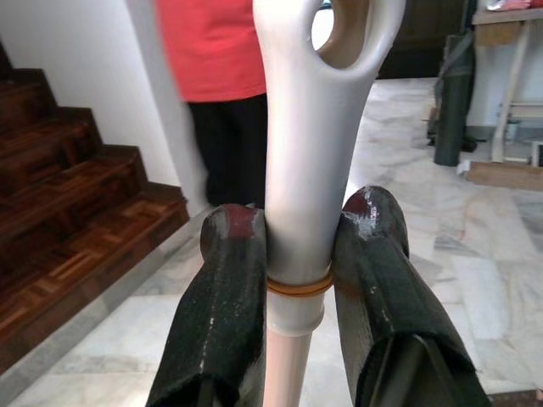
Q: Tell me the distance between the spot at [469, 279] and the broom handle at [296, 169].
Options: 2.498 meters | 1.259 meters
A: 1.259 meters
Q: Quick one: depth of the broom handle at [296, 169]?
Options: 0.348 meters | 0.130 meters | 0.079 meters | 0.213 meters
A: 0.079 meters
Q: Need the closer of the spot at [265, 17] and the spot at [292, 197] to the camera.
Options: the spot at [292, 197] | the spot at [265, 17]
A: the spot at [265, 17]
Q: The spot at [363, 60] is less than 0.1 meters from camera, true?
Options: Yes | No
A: Yes
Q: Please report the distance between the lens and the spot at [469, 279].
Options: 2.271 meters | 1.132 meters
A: 1.132 meters
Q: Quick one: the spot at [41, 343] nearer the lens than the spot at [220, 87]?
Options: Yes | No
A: No
